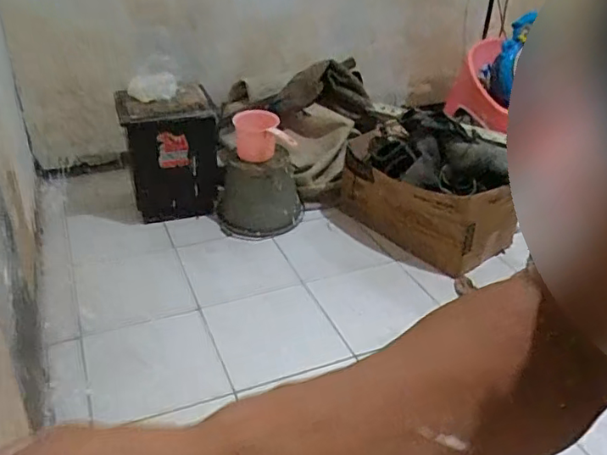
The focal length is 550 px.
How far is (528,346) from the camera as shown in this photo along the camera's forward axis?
0.970 feet

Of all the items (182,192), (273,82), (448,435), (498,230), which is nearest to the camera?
(448,435)

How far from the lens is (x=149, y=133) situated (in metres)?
1.48

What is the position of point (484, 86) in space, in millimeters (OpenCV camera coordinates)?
(636, -500, 1969)

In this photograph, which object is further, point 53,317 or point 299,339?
point 299,339

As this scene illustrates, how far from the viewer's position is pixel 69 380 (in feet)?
3.78

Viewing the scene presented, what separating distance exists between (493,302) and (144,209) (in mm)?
1551

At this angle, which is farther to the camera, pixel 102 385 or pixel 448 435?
pixel 102 385

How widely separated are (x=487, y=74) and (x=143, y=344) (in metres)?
1.47

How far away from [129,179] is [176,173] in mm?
146

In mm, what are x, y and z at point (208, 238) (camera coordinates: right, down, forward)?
(-277, 32, 1585)

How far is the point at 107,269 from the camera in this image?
1.43 m

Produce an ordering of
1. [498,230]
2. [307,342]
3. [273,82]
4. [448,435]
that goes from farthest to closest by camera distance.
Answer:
1. [273,82]
2. [498,230]
3. [307,342]
4. [448,435]

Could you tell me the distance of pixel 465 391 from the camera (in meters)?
0.28

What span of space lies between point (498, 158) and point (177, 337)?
3.228 feet

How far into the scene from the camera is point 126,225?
159.1cm

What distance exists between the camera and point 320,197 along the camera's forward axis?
178.0 cm

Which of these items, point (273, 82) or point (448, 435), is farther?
point (273, 82)

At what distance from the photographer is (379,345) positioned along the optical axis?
4.729 feet

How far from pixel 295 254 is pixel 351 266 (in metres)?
0.16

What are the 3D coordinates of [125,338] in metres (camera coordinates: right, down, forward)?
(-0.408, 0.255, 1.252)

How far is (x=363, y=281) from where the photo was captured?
152.8 centimetres

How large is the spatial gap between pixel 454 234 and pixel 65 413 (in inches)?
41.81
